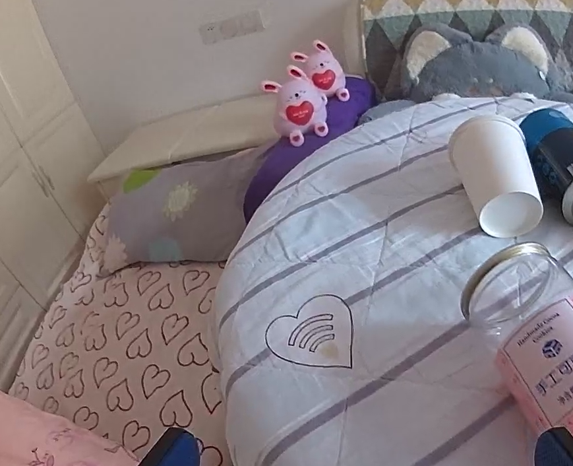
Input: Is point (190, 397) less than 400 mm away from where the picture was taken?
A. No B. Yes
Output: A.
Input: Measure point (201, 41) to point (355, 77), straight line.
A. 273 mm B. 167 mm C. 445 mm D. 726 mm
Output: D.
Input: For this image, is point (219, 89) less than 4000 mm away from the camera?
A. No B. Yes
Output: B.
